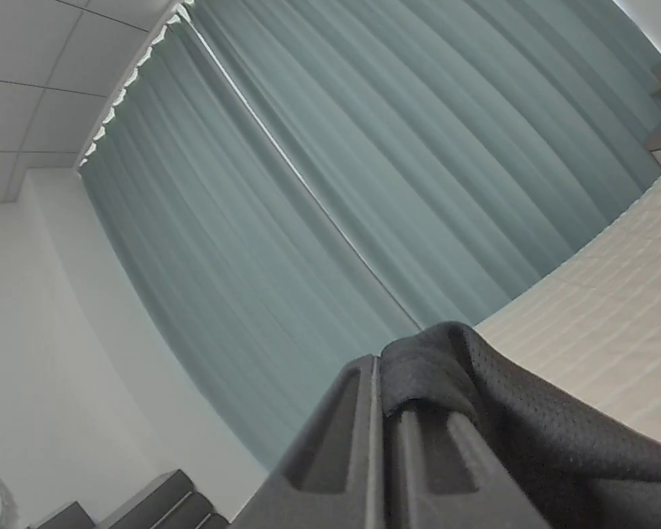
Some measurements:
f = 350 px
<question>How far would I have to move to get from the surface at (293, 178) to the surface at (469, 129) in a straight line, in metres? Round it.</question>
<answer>0.9 m.</answer>
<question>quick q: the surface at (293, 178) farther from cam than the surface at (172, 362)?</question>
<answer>No.</answer>
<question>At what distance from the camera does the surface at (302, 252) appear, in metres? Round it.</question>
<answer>1.9 m.</answer>
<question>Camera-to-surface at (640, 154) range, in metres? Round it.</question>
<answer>1.1 m.</answer>
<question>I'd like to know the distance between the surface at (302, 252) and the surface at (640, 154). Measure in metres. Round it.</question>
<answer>1.7 m.</answer>
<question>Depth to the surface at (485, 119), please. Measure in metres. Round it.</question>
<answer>1.3 m.</answer>
